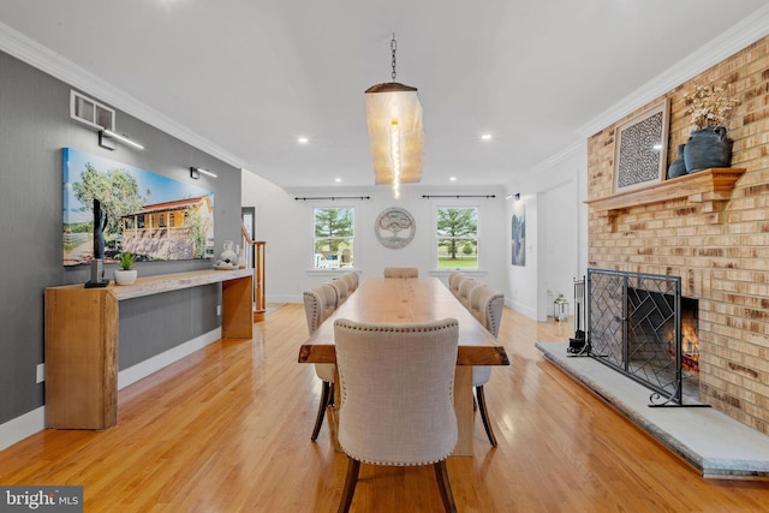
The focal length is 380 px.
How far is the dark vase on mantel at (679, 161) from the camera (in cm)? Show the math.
Edges: (679, 144), (681, 176)
Real size ≈ 21.8 cm
Size in the image = √((681 − 679)² + (176 − 144)²) = 32 px
Distance = focal length × real size ÷ size in the image = 380 × 21.8 ÷ 32 = 258.9 cm
